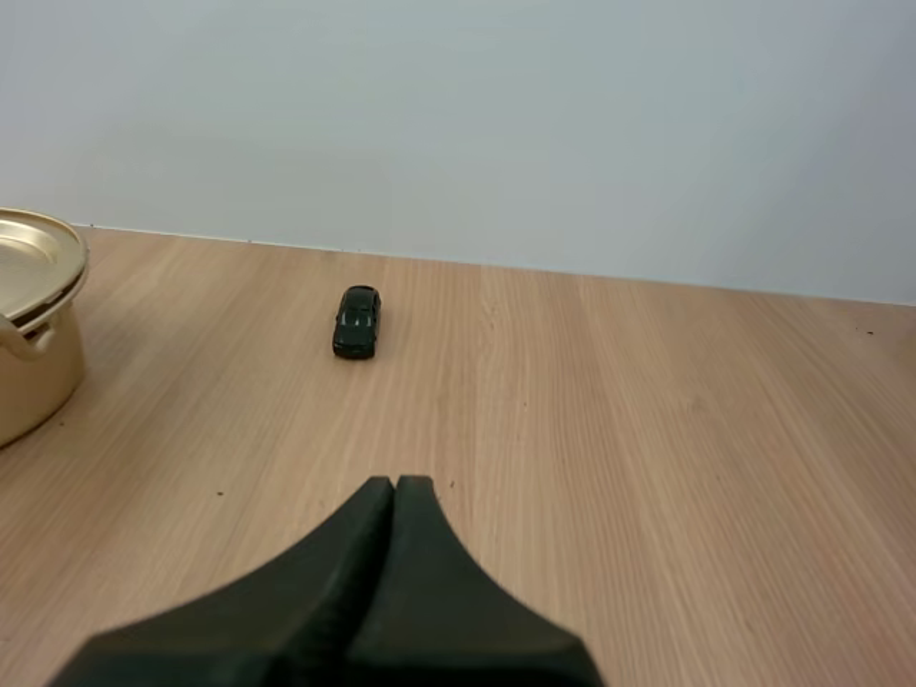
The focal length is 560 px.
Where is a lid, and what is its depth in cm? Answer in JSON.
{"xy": [43, 251], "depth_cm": 30.6}
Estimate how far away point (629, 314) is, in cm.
44.0
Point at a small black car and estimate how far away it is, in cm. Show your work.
Position in the image: (361, 304)
Edge pixels: (337, 319), (378, 325)
Size in the image = √((378 − 337)² + (325 − 319)²) = 41 px
Actual size ≈ 2.8 cm
Distance from the camera = focal length × actual size ÷ size in the image = 560 × 2.8 ÷ 41 = 38.2 cm
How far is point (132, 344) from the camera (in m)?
0.354
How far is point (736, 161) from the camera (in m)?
0.429
